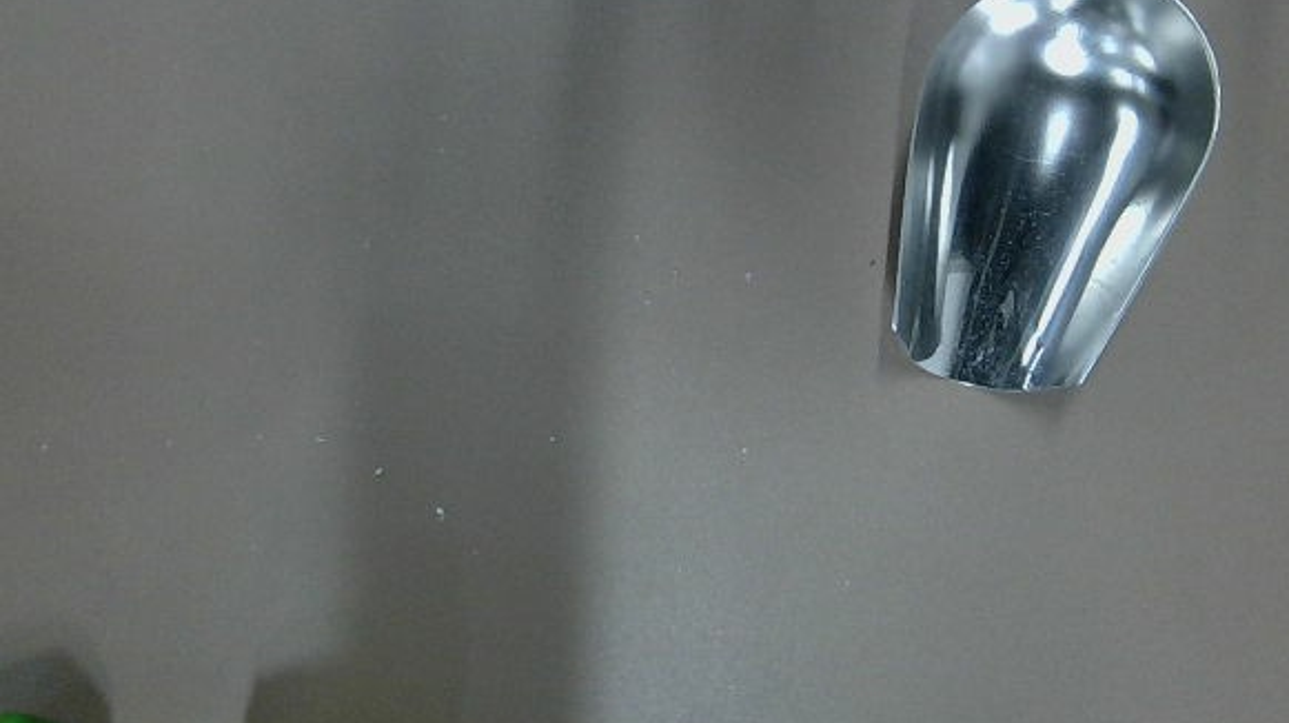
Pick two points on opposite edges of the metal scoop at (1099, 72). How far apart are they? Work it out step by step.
Real span ≈ 8.9 cm
Endpoints: (972, 7), (1215, 132)
Apparent span = √((1215 - 972)² + (132 - 7)²) = 273 px
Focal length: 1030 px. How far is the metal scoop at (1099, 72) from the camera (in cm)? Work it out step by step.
Distance = focal length × real span / apparent span = 1030 × 8.9 / 273 = 33.6 cm
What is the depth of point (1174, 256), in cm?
37.4
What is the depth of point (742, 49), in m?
0.374
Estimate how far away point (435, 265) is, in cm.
37.4
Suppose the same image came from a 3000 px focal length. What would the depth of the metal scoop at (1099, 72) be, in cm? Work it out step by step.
Distance = focal length × real span / apparent span = 3000 × 8.9 / 273 = 97.8 cm
